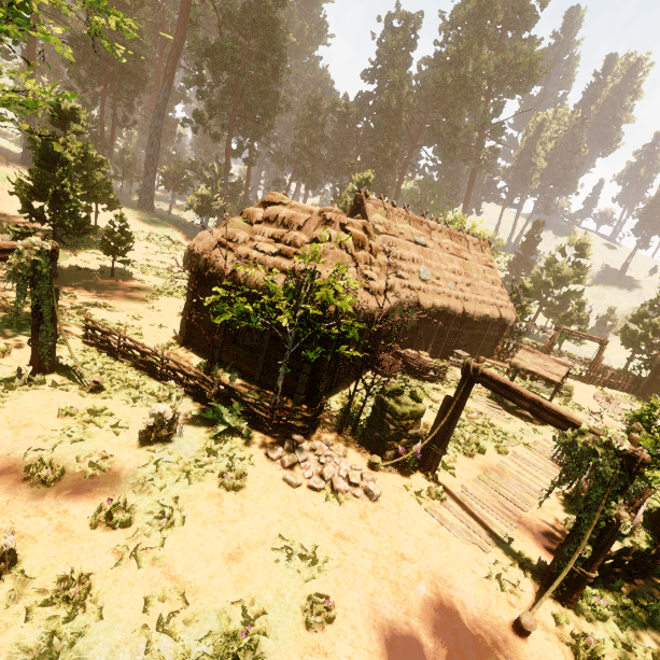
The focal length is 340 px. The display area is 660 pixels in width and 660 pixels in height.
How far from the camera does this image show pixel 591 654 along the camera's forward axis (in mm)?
6099

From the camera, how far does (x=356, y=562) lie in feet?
21.5

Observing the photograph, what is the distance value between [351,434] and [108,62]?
5204 cm

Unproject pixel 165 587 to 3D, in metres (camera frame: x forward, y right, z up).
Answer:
(5.17, -2.50, -3.90)

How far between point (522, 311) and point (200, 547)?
30.1 meters

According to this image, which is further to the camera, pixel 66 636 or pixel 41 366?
pixel 41 366

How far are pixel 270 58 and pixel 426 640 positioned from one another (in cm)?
5015

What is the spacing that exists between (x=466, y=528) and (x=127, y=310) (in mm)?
16067

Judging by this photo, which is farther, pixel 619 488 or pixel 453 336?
pixel 453 336

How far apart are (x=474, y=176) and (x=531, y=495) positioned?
209ft

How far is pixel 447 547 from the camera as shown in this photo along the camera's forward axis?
7588mm

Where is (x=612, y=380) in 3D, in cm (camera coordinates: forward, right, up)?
(2688, 2179, -393)

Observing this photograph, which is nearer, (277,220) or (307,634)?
(307,634)

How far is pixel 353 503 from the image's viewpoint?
8.02 metres

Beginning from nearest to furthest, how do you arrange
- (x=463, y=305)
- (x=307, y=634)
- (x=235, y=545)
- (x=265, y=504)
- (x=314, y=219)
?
(x=307, y=634), (x=235, y=545), (x=265, y=504), (x=314, y=219), (x=463, y=305)

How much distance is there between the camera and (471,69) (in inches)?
1896

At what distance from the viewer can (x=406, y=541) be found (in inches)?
293

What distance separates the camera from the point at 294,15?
67490 millimetres

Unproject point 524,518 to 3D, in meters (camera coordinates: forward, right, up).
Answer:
(9.30, 5.23, -5.07)

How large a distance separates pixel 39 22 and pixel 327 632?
1648 cm

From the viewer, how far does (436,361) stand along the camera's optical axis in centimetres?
2096

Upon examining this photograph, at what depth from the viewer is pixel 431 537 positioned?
772cm

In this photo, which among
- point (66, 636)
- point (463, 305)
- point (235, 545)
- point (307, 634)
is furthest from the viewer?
point (463, 305)
